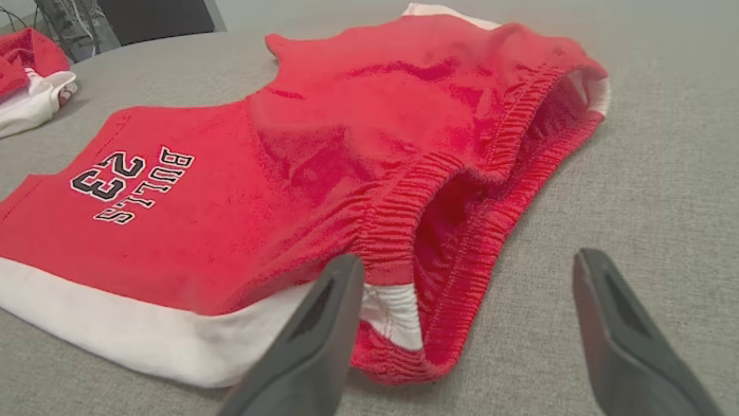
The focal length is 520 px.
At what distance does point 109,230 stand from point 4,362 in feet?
0.244

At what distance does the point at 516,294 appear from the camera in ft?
0.623

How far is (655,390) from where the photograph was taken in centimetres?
6.9

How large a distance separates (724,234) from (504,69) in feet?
0.427

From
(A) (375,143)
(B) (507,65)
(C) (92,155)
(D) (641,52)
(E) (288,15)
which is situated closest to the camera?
(A) (375,143)

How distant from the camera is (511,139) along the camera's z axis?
22.2cm

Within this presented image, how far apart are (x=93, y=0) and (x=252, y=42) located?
120.1cm

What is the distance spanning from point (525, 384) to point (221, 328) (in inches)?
4.19

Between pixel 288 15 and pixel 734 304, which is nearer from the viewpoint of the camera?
pixel 734 304

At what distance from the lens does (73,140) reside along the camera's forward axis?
1.333 feet

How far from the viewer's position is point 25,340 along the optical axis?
0.262 meters

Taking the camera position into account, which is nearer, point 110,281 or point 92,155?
point 110,281

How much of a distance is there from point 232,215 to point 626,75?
0.753ft

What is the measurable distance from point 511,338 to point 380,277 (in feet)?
0.191

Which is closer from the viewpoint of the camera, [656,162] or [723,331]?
[723,331]

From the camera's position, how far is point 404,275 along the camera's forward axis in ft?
0.496

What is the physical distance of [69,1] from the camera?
141.0cm

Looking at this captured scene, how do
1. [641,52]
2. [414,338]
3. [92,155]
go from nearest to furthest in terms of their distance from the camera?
[414,338], [641,52], [92,155]

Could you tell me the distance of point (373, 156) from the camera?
18.8 centimetres

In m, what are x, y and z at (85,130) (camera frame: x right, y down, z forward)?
(-0.201, -0.055, 0.415)

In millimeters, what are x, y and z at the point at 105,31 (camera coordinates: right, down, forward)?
(-685, -465, 1517)

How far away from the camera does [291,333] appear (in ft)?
0.286

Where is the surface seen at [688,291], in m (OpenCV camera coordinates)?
(0.112, 0.030, 0.167)
